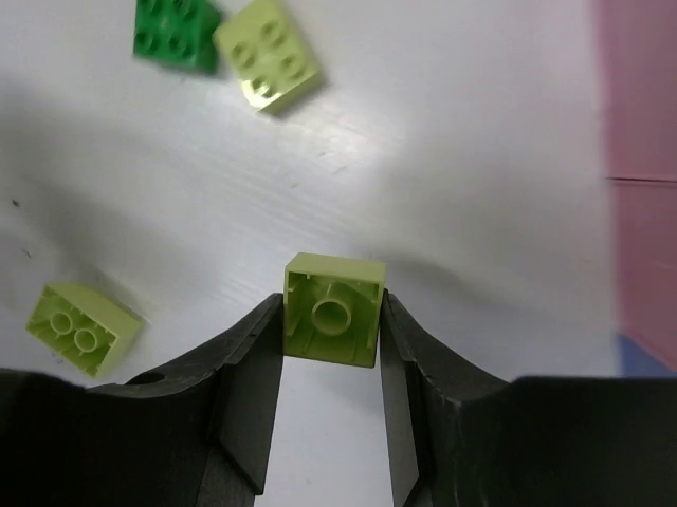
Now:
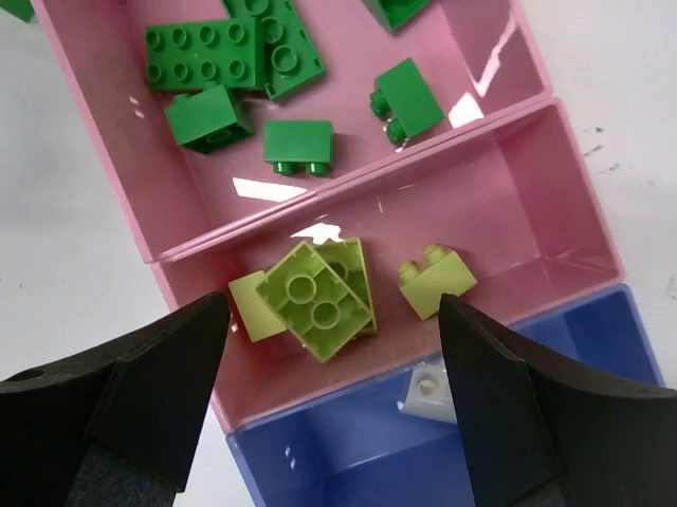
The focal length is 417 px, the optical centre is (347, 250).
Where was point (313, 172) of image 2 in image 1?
out of view
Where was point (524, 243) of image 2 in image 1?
out of view
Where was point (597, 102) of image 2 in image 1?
out of view
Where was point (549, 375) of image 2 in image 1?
on the gripper
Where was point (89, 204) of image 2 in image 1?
[460, 84]
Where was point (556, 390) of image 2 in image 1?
on the gripper
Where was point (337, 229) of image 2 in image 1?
out of view
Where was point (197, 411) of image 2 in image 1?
on the gripper
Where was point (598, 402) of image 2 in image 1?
on the gripper
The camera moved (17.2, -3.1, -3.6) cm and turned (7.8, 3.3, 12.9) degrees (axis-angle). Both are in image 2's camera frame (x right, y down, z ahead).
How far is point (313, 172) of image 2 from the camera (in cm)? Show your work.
In image 1: out of view, so can't triangulate
Depth ≈ 20.1 cm
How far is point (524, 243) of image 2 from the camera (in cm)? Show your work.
In image 1: out of view, so can't triangulate
Depth ≈ 21.9 cm
